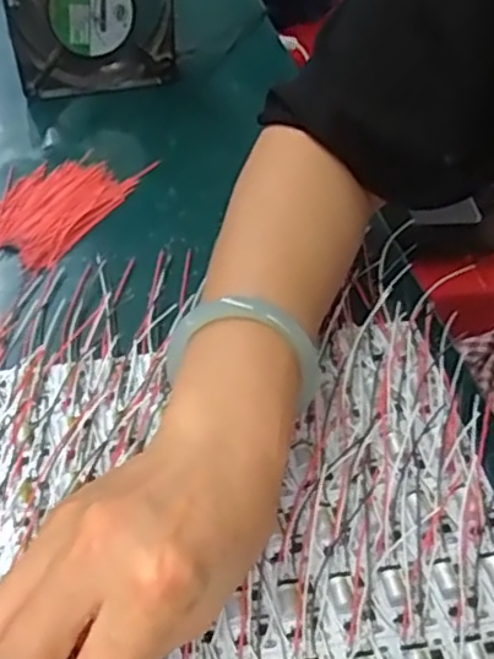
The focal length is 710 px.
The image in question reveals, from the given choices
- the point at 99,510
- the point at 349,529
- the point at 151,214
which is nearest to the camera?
the point at 99,510

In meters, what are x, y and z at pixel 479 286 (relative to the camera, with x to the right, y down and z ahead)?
(0.245, -0.042, 0.797)

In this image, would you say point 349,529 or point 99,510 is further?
point 349,529

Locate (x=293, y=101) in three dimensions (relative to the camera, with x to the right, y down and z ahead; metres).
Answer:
(0.022, -0.114, 0.386)

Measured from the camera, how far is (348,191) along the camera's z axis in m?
0.38

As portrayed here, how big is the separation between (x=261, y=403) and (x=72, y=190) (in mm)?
259

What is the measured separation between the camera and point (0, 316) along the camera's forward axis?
1.329 feet

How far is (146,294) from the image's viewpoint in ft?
1.39

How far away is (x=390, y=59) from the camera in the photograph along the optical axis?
35.0 centimetres

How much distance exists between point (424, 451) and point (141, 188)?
26.8 centimetres

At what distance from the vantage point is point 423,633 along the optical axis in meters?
0.29

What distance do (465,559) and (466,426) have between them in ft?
0.23

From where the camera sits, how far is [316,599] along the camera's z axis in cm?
29.2

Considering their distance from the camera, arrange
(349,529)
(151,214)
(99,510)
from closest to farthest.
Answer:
(99,510) < (349,529) < (151,214)

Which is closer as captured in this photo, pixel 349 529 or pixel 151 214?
pixel 349 529

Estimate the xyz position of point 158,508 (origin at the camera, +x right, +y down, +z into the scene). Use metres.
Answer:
(-0.030, 0.060, 0.231)

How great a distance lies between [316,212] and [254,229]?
32 mm

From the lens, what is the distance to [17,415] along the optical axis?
35.1cm

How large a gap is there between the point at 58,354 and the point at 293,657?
0.662ft

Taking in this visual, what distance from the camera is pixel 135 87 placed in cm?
58.5

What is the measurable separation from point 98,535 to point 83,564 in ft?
0.03

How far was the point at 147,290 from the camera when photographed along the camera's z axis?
425mm
